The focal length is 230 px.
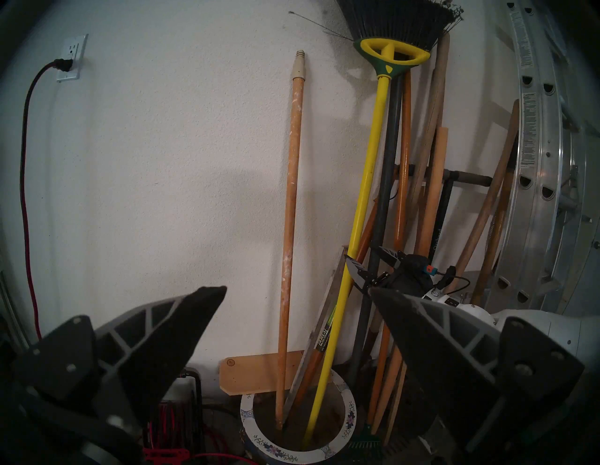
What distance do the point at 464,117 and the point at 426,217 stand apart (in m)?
0.392

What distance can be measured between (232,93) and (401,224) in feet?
1.707

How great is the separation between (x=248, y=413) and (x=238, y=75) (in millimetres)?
900

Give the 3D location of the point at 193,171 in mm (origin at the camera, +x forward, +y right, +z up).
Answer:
(521, -247, 142)

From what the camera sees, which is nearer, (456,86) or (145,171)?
(145,171)

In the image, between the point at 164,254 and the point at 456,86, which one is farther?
the point at 456,86

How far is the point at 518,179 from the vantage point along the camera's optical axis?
542 mm

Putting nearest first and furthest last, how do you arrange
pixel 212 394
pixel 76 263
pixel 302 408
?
pixel 76 263 → pixel 302 408 → pixel 212 394

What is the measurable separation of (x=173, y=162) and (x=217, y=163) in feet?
0.331

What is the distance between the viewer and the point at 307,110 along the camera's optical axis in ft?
1.768

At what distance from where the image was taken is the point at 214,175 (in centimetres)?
53.8

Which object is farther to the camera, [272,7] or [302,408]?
[302,408]

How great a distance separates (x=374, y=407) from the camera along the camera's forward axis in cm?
69.0

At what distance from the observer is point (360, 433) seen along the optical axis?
0.686 meters

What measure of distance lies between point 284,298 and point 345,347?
499 mm

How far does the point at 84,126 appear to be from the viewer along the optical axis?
41.2 centimetres

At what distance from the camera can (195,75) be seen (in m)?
0.447

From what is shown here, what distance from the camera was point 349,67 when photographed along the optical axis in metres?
0.524

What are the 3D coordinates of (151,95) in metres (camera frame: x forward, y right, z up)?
(0.437, -0.319, 0.295)

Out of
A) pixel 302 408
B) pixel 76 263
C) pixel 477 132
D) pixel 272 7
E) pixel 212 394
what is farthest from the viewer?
pixel 212 394

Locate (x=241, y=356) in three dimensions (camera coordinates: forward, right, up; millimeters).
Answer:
(771, -200, -442)

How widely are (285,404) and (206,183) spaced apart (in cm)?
72.5

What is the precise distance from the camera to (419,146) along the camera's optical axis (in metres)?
0.656
